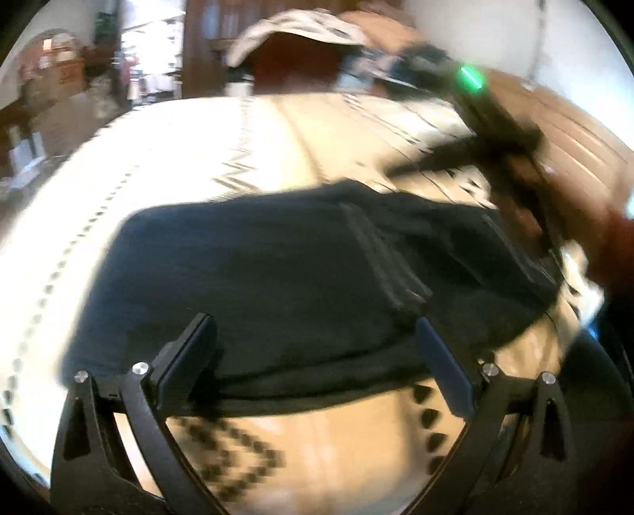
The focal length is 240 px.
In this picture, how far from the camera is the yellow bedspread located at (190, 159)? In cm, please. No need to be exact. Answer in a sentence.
The yellow bedspread located at (190, 159) lies at roughly 39 cm from the camera.
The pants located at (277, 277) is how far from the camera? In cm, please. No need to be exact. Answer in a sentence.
The camera sees the pants located at (277, 277) at a depth of 19 cm.
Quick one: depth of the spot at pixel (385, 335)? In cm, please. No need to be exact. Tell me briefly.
The depth of the spot at pixel (385, 335) is 16 cm.
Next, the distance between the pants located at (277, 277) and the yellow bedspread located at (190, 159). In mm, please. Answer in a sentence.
A straight line from the pants located at (277, 277) to the yellow bedspread located at (190, 159) would be 341 mm long.
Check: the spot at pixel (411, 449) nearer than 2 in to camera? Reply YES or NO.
NO
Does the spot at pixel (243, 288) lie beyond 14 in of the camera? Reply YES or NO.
NO
